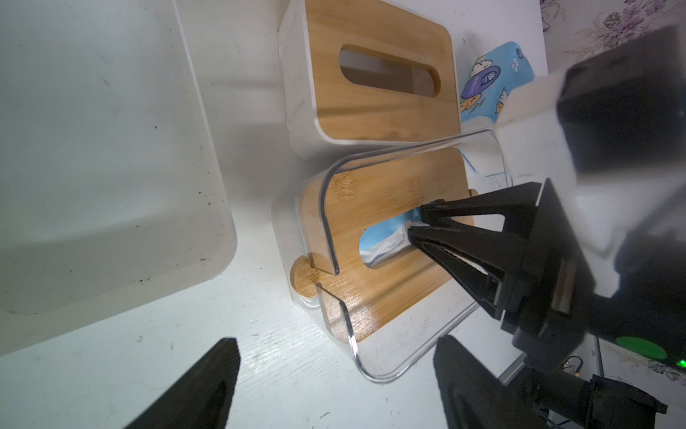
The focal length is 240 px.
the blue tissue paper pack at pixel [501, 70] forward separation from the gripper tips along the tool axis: 28.7 centimetres.
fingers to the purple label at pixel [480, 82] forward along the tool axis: 29.9 centimetres.
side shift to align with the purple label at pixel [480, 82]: Right 19.1 centimetres.
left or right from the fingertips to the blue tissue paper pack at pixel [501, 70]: Right.
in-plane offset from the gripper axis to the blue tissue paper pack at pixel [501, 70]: Right 20.8 centimetres, up 10.0 centimetres.
